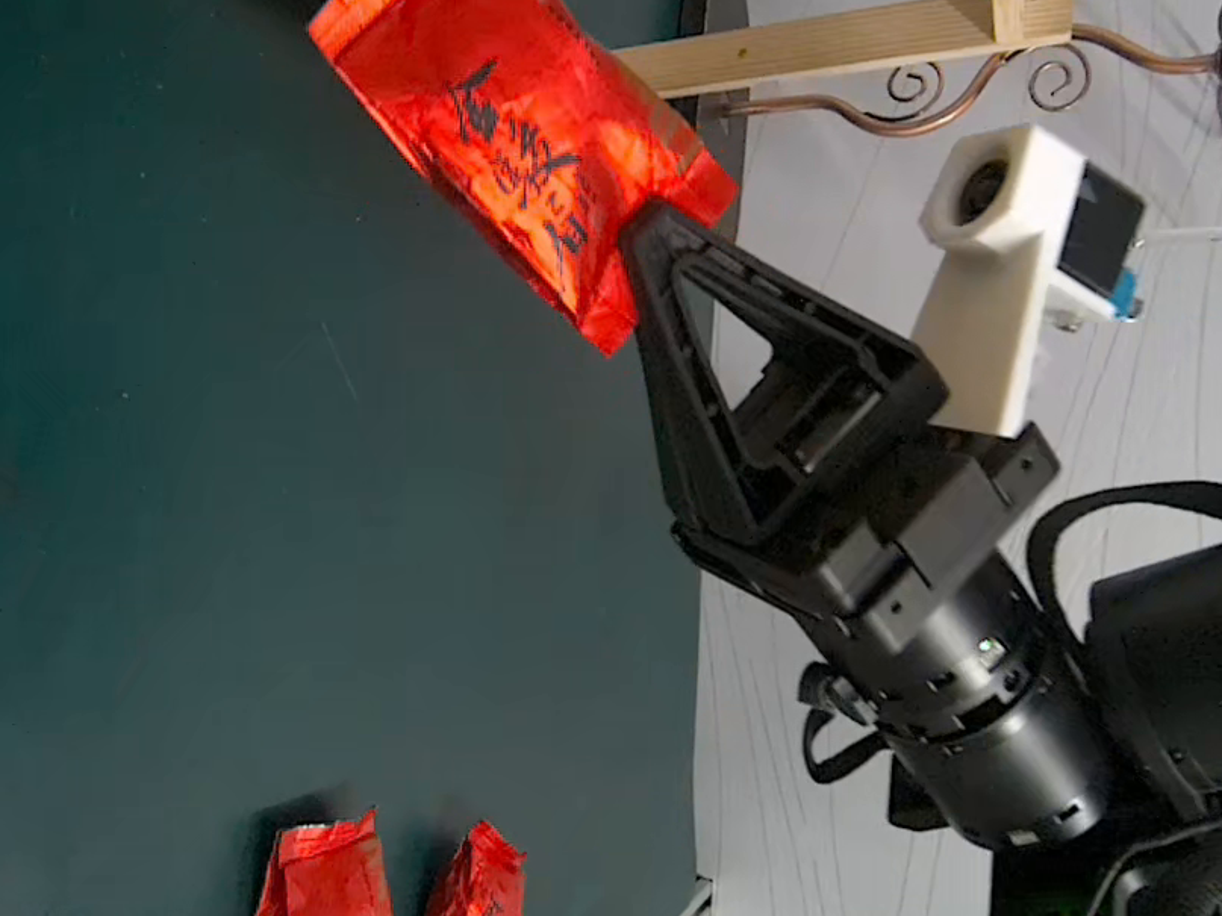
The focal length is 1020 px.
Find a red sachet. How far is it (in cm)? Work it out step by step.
Position in the image: (518, 115)
Endpoints: (436, 188), (608, 54)
Apparent span = sqrt((608 - 436)^2 + (188 - 54)^2) = 218 px
Actual span: about 4.8 cm
Distance = focal length * actual span / apparent span = 1020 * 4.8 / 218 = 22.5 cm
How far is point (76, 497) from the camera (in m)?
0.263
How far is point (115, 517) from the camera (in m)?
0.275
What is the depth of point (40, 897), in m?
0.257
